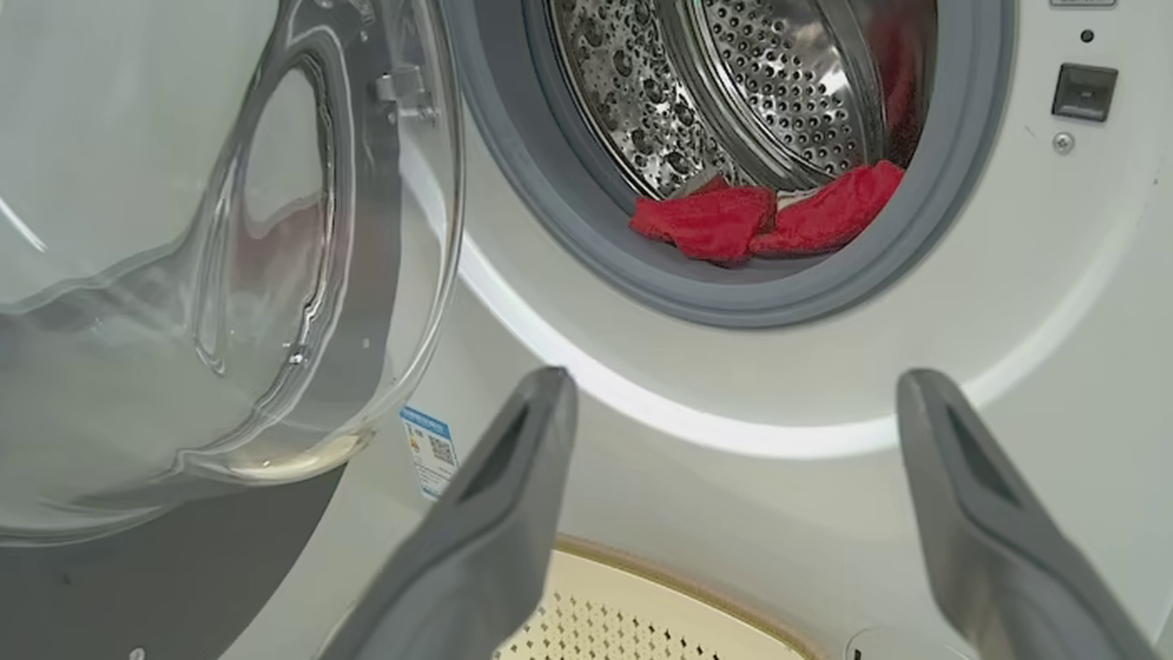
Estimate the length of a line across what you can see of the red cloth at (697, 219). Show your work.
True span: about 8.0 cm
Endpoints: (635, 211), (763, 228)
Span in the image = sqrt((763 - 635)^2 + (228 - 211)^2) = 129 px
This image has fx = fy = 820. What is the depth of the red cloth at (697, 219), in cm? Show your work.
Depth = focal length * true span / span in the image = 820 * 8.0 / 129 = 50.9 cm
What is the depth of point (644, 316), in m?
0.499
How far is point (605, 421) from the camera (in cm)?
53.2
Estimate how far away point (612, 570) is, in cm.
51.7
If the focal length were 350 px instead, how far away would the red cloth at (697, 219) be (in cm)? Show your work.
Depth = focal length * true span / span in the image = 350 * 8.0 / 129 = 21.7 cm
